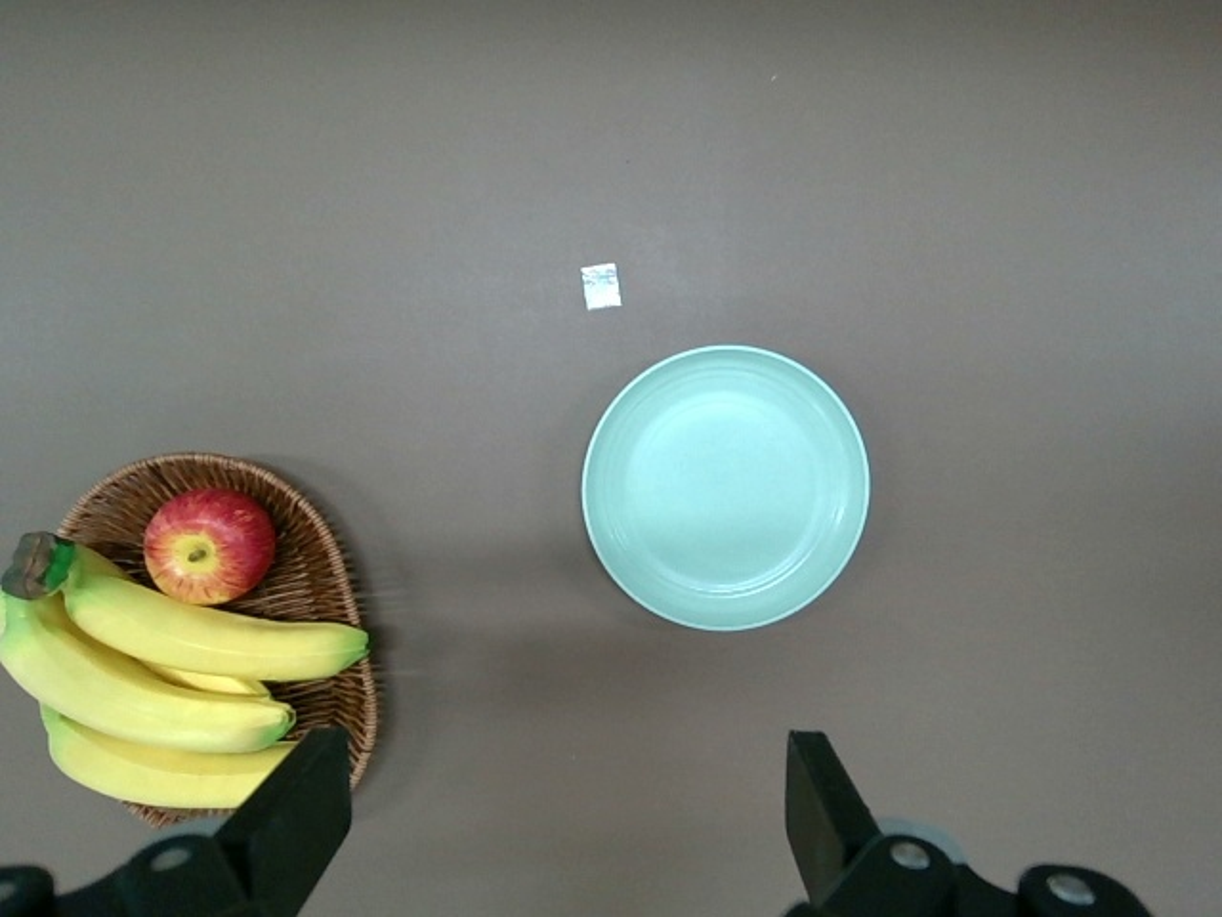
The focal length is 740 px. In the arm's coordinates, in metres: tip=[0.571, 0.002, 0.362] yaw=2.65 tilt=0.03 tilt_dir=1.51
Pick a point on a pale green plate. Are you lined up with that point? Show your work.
Pale green plate: pixel (728, 469)
Spot straight below the gripper: (595, 497)
Offset right in the image ≈ 0.094 m
Offset up in the image ≈ 0.017 m
Image right, in the arm's axes = (cos(yaw), sin(yaw)) = (cos(2.65), sin(2.65)) = (-0.882, 0.472)
Image up, in the arm's axes = (-sin(yaw), cos(yaw)) = (-0.472, -0.882)
Move = offset right × image right + offset up × image up = 0.094 × (-0.882, 0.472) + 0.017 × (-0.472, -0.882) = (-0.091, 0.029) m
Goal = tip + move = (0.571, 0.002) + (-0.091, 0.029) = (0.480, 0.031) m
Length of the move = √((-0.091)² + 0.029²) = 0.096 m
Lined up (within 0.02 m)? 0.096 ≥ 0.02, so no
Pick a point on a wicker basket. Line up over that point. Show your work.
Wicker basket: pixel (308, 583)
Spot straight below the gripper: (595, 497)
Offset right in the image ≈ -0.202 m
Offset up in the image ≈ -0.058 m
Image right, in the arm's axes = (cos(yaw), sin(yaw)) = (cos(2.65), sin(2.65)) = (-0.882, 0.472)
Image up, in the arm's axes = (-sin(yaw), cos(yaw)) = (-0.472, -0.882)
Move = offset right × image right + offset up × image up = -0.202 × (-0.882, 0.472) + (-0.058) × (-0.472, -0.882) = (0.206, -0.044) m
Goal = tip + move = (0.571, 0.002) + (0.206, -0.044) = (0.777, -0.042) m
Length of the move = √(0.206² + (-0.044)²) = 0.211 m
Already lined up (within 0.02 m)? 0.211 ≥ 0.02, so no
